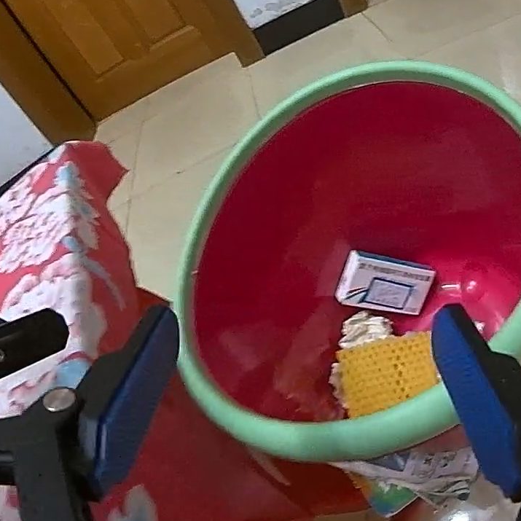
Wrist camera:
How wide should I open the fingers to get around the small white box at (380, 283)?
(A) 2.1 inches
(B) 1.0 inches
A
